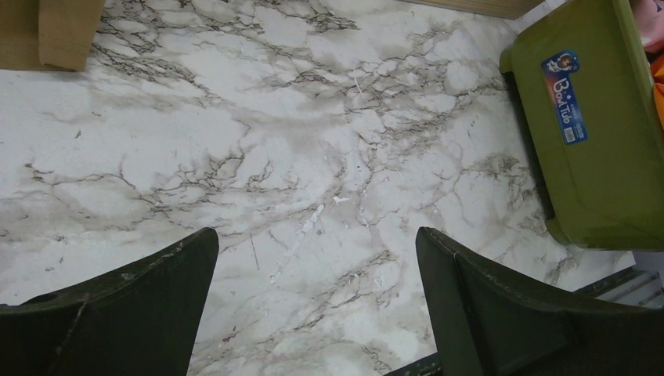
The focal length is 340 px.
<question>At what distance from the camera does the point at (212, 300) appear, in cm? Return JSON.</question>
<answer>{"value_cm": 26.7}</answer>
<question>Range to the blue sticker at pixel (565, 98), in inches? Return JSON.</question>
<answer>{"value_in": 17.4}</answer>
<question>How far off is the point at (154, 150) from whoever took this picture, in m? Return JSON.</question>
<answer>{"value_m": 0.266}</answer>
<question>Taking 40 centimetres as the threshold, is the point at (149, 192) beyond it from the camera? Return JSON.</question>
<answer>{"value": false}</answer>
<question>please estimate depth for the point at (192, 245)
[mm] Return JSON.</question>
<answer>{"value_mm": 120}</answer>
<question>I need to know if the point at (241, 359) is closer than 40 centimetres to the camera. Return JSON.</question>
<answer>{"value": true}</answer>
